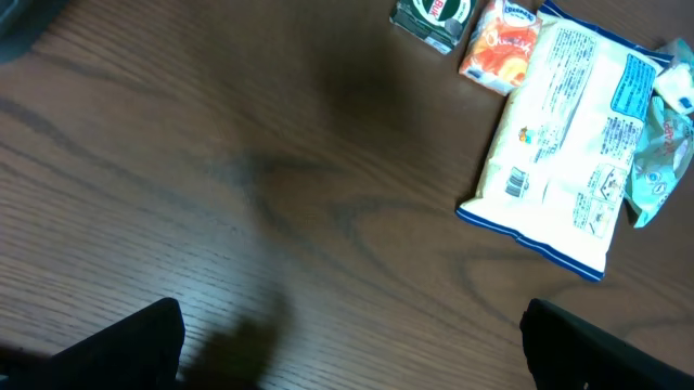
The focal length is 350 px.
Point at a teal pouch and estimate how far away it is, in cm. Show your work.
Pixel: (664, 153)
Endpoints: (641, 226), (676, 113)
Apparent span = √((676 - 641)² + (226 - 113)²) = 118 px
Actual span ≈ 11.5 cm
Depth = focal length · actual span / apparent span = 350 · 11.5 / 118 = 34.1 cm
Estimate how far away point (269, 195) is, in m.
0.282
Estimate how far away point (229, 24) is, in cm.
28.3
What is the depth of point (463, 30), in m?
0.302
